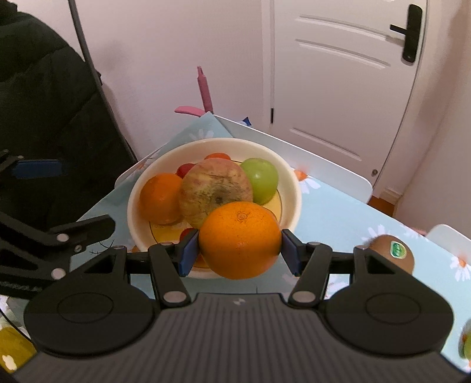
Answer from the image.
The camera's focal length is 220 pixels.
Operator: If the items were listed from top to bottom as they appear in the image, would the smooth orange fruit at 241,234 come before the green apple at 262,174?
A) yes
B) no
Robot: B) no
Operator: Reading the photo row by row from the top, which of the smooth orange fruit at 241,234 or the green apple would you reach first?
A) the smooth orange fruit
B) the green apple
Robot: B) the green apple
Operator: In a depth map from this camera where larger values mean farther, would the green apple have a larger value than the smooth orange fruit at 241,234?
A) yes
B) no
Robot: A) yes
